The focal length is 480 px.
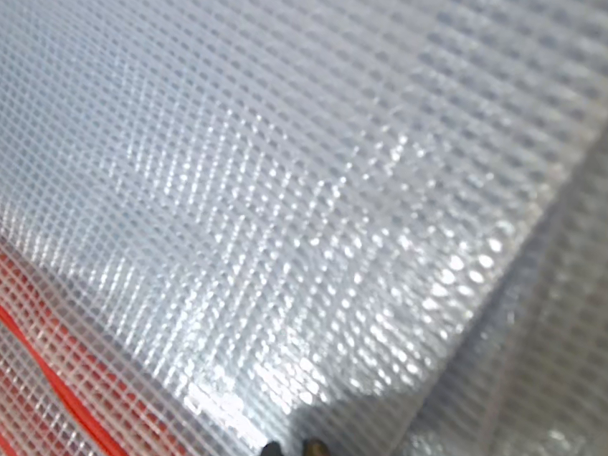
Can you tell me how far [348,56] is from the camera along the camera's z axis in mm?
73

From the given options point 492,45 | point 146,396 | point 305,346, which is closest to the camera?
point 492,45

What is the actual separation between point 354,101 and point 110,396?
0.291 feet

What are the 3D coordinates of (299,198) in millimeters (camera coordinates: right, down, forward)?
(-1, -5, 82)

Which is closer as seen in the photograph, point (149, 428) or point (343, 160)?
point (343, 160)

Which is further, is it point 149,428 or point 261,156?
point 149,428

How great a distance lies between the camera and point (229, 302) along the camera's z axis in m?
0.093

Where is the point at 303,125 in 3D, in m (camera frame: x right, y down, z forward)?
(0.000, -0.016, 0.079)

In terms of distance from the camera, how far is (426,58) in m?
0.068

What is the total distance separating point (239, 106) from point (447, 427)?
62 mm

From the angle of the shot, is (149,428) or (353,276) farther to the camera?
(149,428)

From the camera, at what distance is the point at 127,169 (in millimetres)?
99

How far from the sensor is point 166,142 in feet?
0.302

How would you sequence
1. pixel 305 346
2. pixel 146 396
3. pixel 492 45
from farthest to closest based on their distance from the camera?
1. pixel 146 396
2. pixel 305 346
3. pixel 492 45

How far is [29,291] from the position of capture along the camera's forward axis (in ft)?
0.410

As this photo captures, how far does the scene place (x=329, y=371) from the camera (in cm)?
8.7

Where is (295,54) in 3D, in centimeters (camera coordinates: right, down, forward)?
(-0.1, -2.6, 7.7)

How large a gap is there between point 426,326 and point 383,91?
3.5 centimetres

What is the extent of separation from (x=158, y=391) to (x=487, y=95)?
8.8 centimetres

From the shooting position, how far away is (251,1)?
79mm

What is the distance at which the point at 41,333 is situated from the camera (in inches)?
4.90

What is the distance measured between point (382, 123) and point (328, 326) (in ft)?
0.112

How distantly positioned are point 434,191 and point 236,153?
35 millimetres
